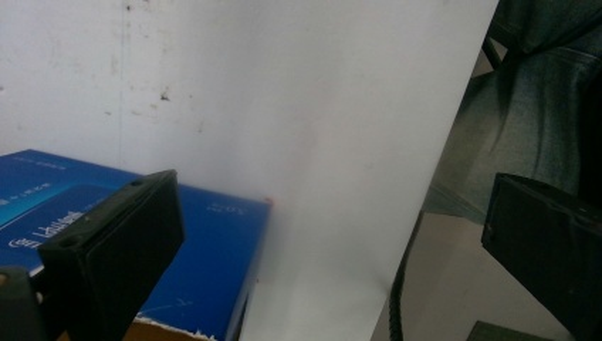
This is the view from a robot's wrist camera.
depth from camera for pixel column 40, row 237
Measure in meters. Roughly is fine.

0.19 meters

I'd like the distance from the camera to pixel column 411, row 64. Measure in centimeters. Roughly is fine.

26 centimeters

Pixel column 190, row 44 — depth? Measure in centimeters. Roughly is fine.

26 centimeters

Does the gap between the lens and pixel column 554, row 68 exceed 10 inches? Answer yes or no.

Yes

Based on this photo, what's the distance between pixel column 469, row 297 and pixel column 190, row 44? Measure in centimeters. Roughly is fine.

119 centimeters

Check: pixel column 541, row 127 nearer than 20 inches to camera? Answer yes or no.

Yes

